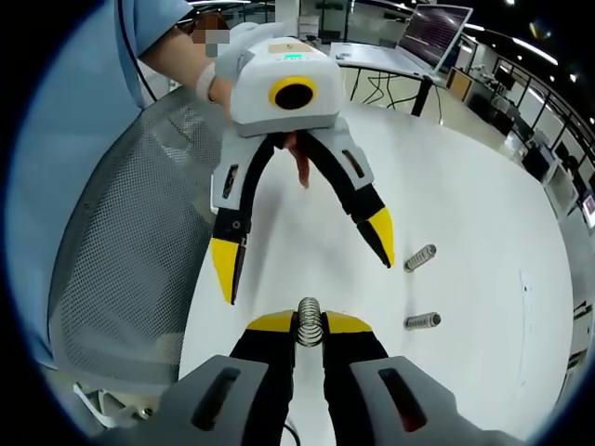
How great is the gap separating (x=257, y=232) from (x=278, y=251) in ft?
0.128

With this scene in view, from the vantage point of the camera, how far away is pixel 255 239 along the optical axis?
0.245 metres

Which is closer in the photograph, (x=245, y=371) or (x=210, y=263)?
(x=245, y=371)

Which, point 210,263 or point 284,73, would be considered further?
point 210,263

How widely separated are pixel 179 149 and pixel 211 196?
176mm

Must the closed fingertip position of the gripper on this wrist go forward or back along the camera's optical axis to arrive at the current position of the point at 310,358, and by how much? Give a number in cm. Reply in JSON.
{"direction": "forward", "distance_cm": 5.0}

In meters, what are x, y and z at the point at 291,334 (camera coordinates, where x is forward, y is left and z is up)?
(0.085, 0.007, -0.052)

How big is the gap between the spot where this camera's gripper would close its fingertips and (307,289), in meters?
0.090

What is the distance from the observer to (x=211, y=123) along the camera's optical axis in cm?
26.4

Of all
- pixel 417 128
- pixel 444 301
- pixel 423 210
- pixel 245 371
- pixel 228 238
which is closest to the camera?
pixel 245 371

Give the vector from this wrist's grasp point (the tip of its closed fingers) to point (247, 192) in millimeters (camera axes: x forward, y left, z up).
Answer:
(15, 47, 87)

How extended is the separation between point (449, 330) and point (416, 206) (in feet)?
0.632

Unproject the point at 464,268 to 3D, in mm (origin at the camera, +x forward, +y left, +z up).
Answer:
(223, -239, -62)

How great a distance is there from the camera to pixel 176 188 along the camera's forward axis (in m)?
0.230

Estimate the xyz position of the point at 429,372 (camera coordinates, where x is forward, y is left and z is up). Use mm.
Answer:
(155, -152, -179)

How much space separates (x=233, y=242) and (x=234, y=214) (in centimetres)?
2.0

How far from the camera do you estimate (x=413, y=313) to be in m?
0.197

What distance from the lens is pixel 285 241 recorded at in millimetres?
244

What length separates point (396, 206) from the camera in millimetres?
273

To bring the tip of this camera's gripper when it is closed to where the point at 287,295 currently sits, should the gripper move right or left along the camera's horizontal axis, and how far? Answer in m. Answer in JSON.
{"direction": "left", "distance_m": 0.025}

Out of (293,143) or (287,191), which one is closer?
(293,143)

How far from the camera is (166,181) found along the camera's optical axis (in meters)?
0.215

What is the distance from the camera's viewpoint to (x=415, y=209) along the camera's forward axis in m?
0.272

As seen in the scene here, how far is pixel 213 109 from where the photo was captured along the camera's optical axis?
256 mm

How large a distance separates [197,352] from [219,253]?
0.492ft

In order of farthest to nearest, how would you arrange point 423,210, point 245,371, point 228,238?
point 423,210, point 228,238, point 245,371

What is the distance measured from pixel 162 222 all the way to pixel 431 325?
33.3 cm
